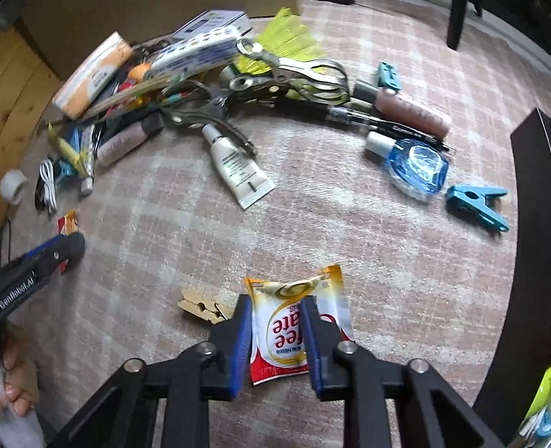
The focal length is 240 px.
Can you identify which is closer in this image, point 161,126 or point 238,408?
point 238,408

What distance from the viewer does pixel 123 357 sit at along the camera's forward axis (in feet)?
0.483

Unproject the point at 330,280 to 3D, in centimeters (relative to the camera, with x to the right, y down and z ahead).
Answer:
(3.0, 3.1, 12.9)

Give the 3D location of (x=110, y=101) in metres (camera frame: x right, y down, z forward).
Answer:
(-0.161, -0.124, 0.176)

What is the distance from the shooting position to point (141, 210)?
0.171 meters

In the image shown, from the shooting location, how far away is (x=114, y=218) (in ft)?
0.577

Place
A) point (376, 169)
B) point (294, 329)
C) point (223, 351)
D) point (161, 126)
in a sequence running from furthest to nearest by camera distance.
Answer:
point (161, 126), point (376, 169), point (294, 329), point (223, 351)

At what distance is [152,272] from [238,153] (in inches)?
4.06

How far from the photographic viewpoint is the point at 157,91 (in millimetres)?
165

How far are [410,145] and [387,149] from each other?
1.7 cm

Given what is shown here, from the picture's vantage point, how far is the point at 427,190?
128mm

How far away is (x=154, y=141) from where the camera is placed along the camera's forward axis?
185 millimetres

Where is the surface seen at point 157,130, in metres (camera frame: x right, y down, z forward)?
(-0.104, -0.084, 0.187)

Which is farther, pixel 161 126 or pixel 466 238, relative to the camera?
pixel 161 126

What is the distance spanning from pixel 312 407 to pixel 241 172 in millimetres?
157

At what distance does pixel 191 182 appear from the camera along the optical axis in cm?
16.6

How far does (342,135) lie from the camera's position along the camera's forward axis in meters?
0.152

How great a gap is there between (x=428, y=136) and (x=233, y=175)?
13.1cm

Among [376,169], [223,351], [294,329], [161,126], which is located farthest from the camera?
[161,126]

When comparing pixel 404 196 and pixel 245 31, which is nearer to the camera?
pixel 404 196

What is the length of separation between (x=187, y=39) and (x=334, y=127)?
0.494ft

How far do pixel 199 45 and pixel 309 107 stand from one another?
0.099m

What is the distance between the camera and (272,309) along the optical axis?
0.397 ft
